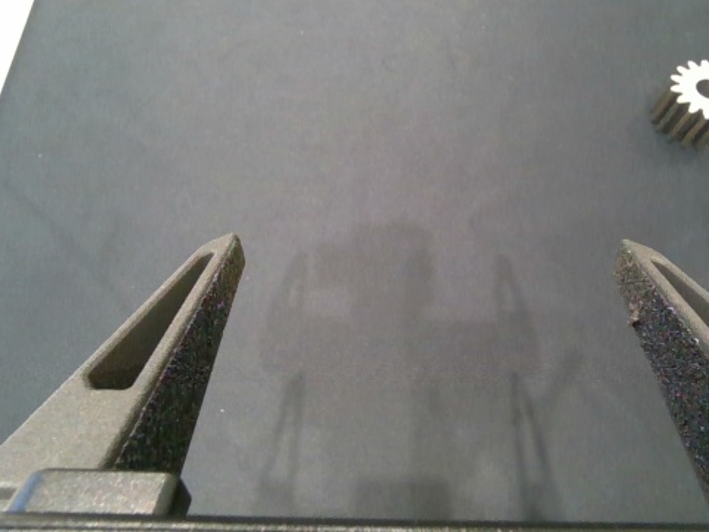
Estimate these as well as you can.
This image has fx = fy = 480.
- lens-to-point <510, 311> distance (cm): 24
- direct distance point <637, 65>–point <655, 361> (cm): 27
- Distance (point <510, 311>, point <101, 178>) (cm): 24
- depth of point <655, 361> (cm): 10
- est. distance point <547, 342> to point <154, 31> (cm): 32
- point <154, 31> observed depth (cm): 33
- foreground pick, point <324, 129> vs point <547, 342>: point <547, 342>
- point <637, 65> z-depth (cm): 30
